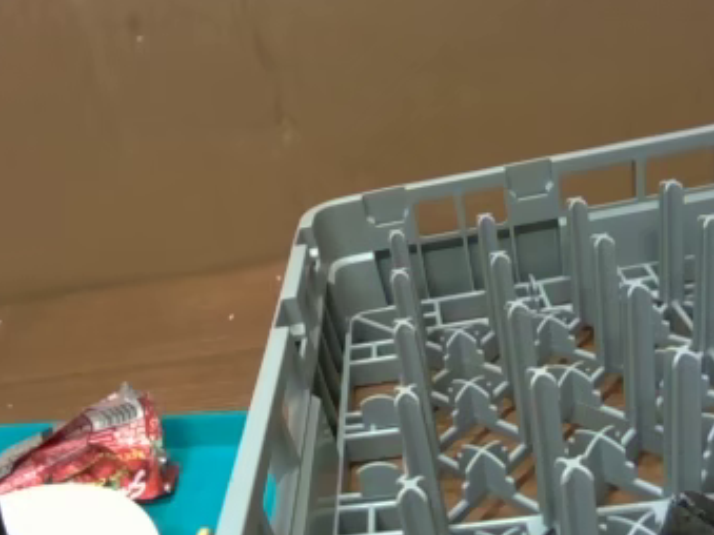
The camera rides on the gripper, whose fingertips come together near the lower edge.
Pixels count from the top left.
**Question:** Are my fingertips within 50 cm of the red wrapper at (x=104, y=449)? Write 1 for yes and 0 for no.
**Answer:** 1

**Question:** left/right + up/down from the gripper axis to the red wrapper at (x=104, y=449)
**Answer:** It's 12.9 cm to the left and 17.9 cm down.

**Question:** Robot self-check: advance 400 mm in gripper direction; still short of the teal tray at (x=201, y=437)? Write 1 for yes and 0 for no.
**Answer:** 0

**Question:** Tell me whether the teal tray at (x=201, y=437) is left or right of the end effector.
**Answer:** I'd say left.

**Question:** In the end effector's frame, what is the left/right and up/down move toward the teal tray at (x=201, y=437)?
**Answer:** To line the gripper up with the teal tray at (x=201, y=437) in its own frame, it should move 8.0 cm to the left and 19.1 cm down.

